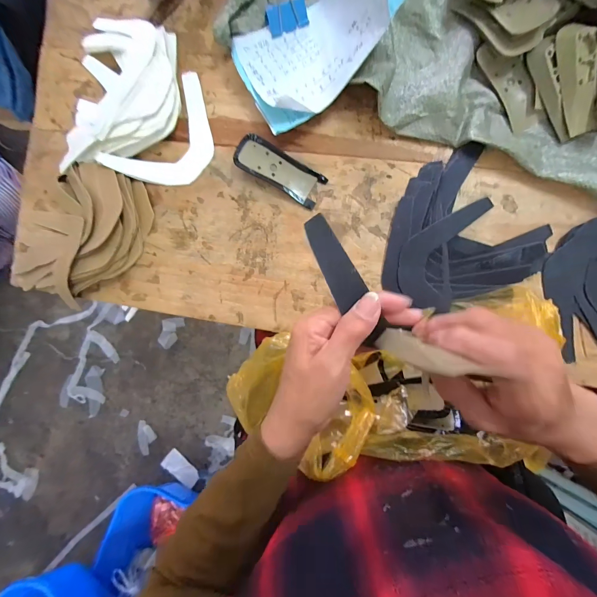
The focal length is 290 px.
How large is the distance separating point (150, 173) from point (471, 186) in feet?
1.366

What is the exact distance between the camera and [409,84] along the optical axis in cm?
35.1

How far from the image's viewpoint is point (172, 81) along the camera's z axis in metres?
0.373

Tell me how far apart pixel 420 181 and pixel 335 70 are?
0.166 meters

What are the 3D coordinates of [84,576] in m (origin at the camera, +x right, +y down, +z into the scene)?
(-0.776, 1.009, 1.051)

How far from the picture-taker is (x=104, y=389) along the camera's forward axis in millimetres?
1189

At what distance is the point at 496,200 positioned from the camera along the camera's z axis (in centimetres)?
34.3

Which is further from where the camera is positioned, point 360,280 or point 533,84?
point 533,84

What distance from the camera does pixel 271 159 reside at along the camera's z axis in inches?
14.55

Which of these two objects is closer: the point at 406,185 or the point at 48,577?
the point at 406,185

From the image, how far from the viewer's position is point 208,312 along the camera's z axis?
1.270ft

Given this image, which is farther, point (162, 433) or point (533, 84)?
point (162, 433)

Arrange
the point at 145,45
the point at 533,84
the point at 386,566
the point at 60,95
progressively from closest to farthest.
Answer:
1. the point at 386,566
2. the point at 533,84
3. the point at 145,45
4. the point at 60,95

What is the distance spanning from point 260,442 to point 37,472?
1630mm

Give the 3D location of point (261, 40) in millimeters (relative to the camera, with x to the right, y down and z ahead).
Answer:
(-48, -329, 368)

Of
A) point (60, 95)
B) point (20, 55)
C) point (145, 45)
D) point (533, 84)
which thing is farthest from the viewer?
point (20, 55)

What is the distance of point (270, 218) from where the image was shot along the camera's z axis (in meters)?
0.380

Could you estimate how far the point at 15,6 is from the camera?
557mm

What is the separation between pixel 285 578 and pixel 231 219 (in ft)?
1.179

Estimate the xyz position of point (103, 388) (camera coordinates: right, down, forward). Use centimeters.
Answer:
(-80.2, 37.2, 119.2)

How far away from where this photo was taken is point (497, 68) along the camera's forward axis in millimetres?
335

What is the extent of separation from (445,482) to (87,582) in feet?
4.946

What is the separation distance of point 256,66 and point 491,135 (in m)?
0.299
